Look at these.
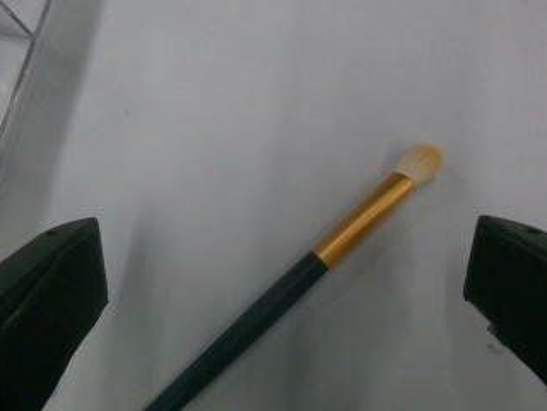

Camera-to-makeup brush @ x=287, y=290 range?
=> The depth is 10.7 centimetres.
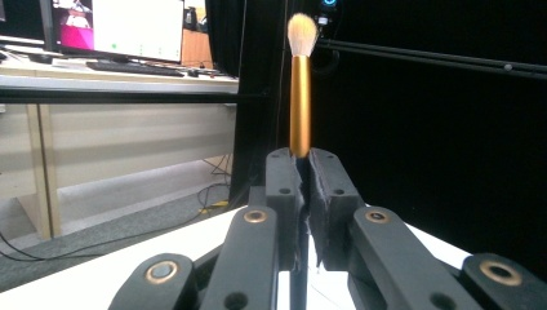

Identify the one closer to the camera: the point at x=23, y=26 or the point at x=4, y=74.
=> The point at x=4, y=74, I think.
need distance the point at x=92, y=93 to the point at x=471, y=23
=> The distance is about 126.3 centimetres.
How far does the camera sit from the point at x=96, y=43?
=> Looks like 135.7 centimetres.
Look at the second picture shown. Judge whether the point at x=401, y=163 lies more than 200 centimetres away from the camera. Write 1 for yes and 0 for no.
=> 0
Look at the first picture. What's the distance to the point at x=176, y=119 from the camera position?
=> The point at x=176, y=119 sits about 11.9 centimetres away.
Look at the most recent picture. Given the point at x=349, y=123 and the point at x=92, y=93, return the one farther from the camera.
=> It's the point at x=349, y=123.
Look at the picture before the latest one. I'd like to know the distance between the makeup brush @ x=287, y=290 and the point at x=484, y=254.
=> I get 5.0 centimetres.
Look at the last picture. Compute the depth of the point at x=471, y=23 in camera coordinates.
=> 96.2 centimetres.
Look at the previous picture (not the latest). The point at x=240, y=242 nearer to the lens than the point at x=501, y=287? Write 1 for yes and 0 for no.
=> 0
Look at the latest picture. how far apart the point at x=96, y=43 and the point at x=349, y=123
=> About 129.0 centimetres apart.
